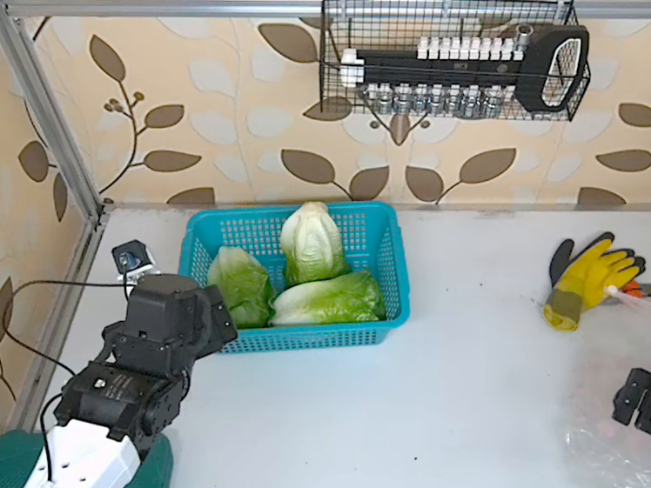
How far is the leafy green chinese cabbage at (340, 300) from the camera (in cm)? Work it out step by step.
Physical size ≈ 12.9 cm
Edge pixels: (298, 307), (381, 294)
Size in the image = √((381 − 298)² + (307 − 294)²) = 84 px
Focal length ≈ 640 px
Distance from the camera = focal length × physical size / size in the image = 640 × 12.9 / 84 = 98.3 cm
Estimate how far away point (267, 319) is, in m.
1.006
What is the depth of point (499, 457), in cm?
90.9
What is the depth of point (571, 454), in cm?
88.6
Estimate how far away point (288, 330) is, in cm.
102.5
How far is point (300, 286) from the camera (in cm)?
100.9
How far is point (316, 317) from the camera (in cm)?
96.8
